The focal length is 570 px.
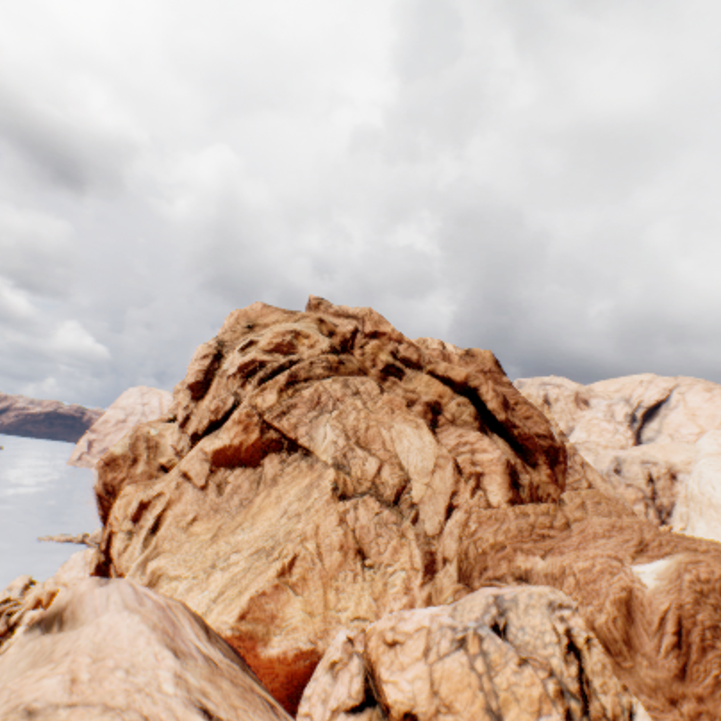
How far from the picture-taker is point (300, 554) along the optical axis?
105ft

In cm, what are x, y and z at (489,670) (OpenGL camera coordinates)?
(524, -1254, -2472)

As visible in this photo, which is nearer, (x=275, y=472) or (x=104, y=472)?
(x=275, y=472)

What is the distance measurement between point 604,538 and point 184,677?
30179 mm

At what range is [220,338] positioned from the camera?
42300mm

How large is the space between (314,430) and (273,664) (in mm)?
12976

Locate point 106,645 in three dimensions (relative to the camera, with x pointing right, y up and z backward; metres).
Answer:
(-1.59, -1.78, -3.79)

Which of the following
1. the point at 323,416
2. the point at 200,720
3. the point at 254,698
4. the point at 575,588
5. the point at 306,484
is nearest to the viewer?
the point at 200,720

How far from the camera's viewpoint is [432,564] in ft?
113

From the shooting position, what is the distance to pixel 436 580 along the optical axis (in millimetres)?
33759

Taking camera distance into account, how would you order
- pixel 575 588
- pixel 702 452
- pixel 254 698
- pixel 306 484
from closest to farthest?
1. pixel 254 698
2. pixel 575 588
3. pixel 306 484
4. pixel 702 452

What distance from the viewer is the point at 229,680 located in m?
3.84

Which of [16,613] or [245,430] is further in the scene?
[16,613]

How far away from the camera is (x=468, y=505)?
37.7 meters

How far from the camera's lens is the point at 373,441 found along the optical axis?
37589mm

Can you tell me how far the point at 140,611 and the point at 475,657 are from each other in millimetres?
24403

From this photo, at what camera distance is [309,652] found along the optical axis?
2970cm

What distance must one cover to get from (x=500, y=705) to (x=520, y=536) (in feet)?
35.6

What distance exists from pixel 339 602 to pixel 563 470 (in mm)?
27005

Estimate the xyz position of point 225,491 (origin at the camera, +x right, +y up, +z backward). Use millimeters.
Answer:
(-8352, -8131, -36457)

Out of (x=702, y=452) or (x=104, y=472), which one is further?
(x=104, y=472)

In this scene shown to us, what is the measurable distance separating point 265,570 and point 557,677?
14.7m

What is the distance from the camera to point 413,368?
4605cm
